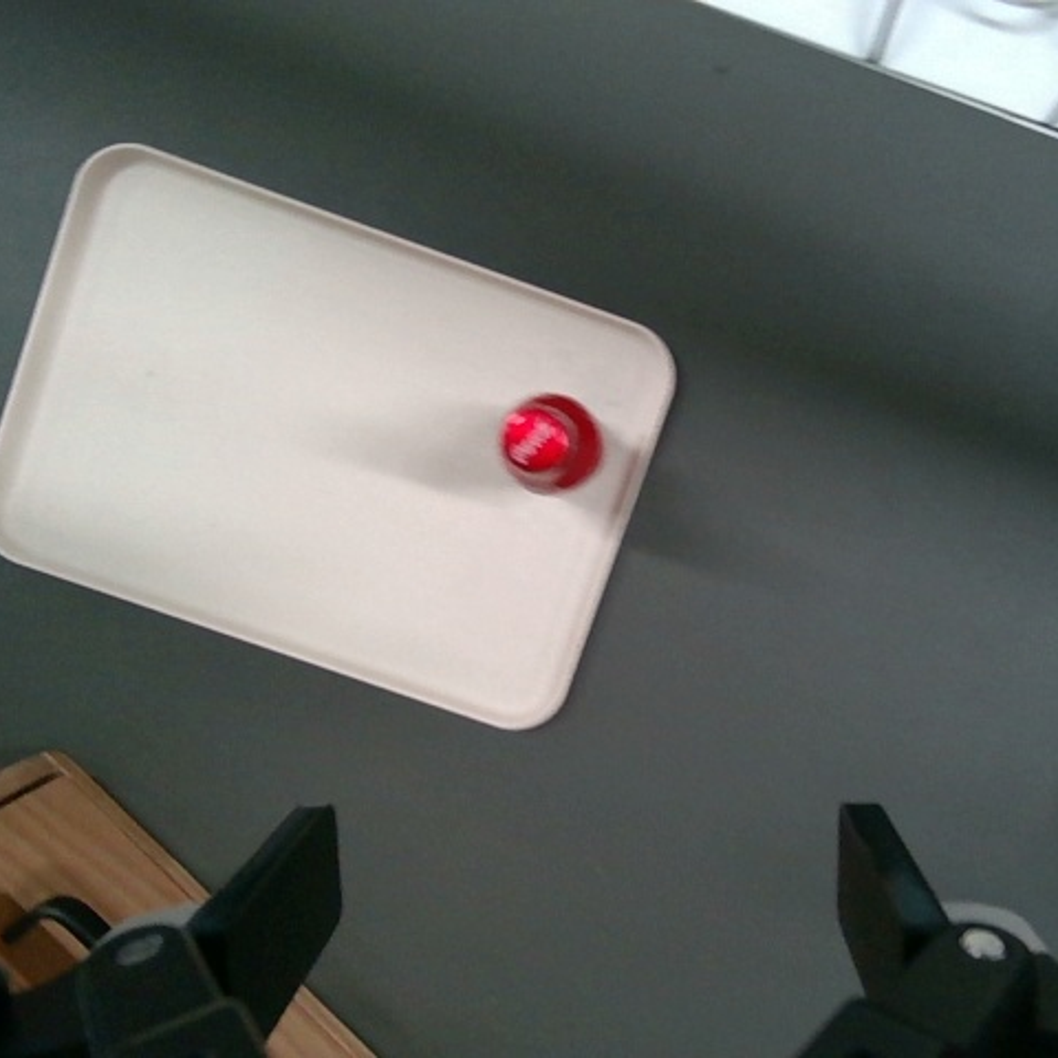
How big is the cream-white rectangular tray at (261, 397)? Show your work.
True size ≈ 37.9 cm
Opposite edges: (29, 336), (619, 539)
Size in the image = √((619 − 29)² + (539 − 336)²) = 624 px
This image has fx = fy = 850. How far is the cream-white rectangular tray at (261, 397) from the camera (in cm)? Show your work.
Distance = focal length × true size / size in the image = 850 × 37.9 / 624 = 51.6 cm
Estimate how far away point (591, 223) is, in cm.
52.0
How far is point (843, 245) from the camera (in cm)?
52.7
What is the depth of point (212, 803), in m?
0.538
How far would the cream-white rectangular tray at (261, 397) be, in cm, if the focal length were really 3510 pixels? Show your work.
Distance = focal length × true size / size in the image = 3510 × 37.9 / 624 = 213.2 cm
